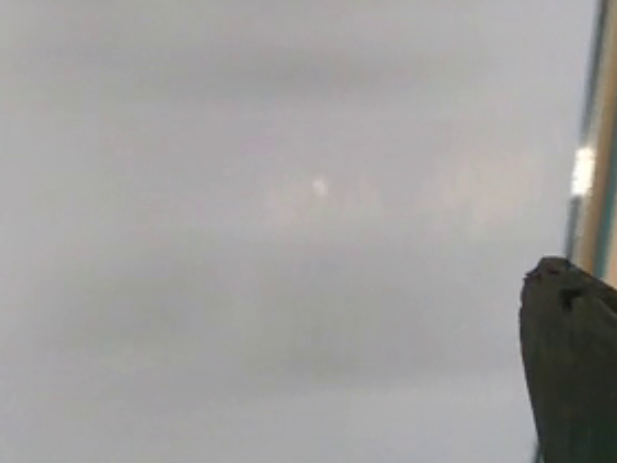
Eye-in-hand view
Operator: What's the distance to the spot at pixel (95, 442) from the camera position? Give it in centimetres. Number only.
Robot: 29.4
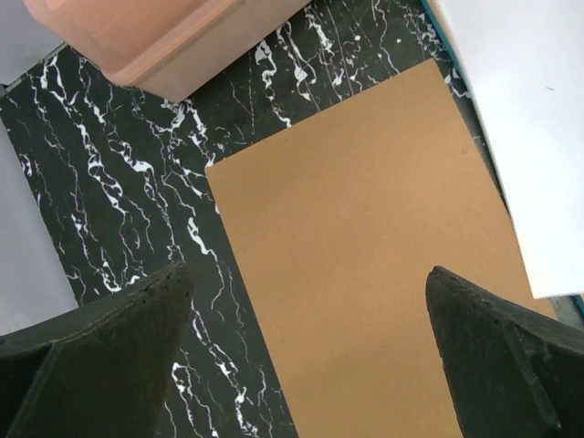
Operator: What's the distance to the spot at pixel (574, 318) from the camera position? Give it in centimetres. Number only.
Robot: 37.6
